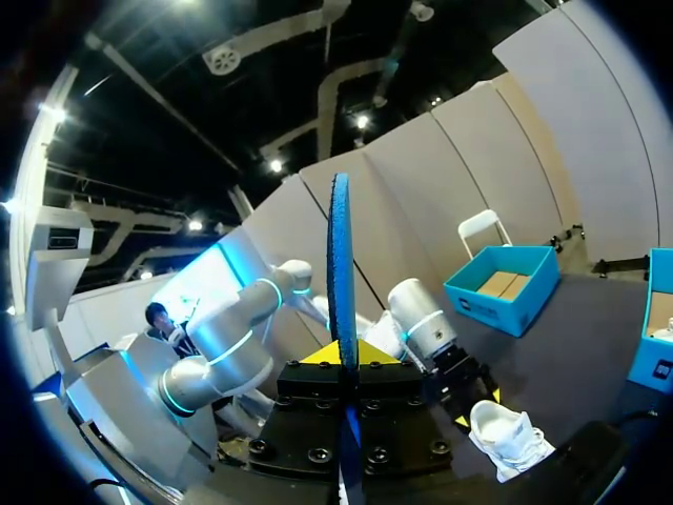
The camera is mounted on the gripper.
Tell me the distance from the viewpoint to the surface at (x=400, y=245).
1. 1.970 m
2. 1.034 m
1.

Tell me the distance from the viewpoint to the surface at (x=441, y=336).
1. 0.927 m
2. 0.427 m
2.

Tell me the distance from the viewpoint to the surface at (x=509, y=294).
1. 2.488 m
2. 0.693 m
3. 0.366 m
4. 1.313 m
2.

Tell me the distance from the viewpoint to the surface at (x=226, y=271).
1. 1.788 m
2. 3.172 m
1.

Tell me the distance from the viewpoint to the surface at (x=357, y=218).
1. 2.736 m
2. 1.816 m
2.

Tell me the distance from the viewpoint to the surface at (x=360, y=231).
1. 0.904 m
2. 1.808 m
2.

